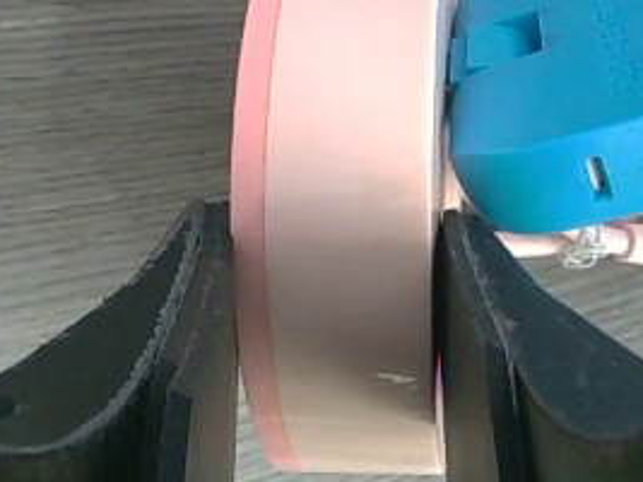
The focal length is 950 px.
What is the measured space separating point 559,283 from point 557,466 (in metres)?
0.22

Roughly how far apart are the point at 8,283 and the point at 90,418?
13.9 cm

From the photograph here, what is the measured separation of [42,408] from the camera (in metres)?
0.08

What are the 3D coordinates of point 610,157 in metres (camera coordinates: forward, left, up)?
(0.126, -0.039, 0.011)

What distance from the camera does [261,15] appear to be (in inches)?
5.17

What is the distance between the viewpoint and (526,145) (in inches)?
5.05

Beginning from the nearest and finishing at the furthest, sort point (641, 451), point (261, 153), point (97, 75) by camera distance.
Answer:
point (641, 451) < point (261, 153) < point (97, 75)

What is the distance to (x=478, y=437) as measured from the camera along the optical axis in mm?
100

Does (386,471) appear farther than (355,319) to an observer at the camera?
Yes

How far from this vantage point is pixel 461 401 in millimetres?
113

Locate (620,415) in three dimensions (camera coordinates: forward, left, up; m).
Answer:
(0.074, -0.023, -0.013)

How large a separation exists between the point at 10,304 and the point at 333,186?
0.350 ft

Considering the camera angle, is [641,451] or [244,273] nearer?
[641,451]

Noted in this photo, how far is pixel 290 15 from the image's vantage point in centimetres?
13.0

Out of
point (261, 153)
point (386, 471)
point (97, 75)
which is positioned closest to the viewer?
point (261, 153)

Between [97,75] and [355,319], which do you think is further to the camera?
[97,75]

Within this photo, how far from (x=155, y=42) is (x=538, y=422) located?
0.513 feet

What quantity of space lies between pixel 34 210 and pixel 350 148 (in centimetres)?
10.1

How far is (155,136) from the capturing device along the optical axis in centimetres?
21.2

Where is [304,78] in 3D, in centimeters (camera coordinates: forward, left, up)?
(12.7, 0.2, 2.2)

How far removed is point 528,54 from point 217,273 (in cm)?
5.9

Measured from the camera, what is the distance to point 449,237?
0.13m

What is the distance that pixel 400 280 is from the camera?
0.422 ft
